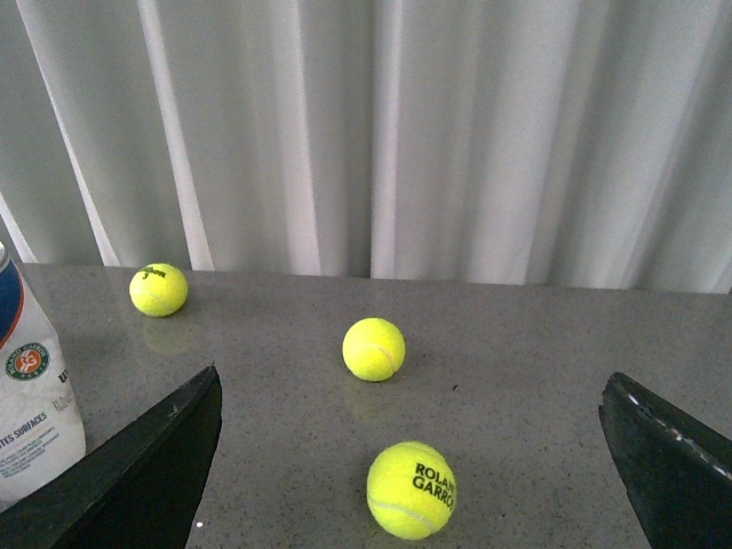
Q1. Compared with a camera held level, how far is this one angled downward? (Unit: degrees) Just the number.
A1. 29

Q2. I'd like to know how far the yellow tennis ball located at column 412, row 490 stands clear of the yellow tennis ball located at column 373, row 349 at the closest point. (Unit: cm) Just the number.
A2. 12.3

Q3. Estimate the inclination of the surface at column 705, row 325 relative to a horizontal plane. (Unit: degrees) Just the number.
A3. 0

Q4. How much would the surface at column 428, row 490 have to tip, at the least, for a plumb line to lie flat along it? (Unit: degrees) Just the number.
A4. 51

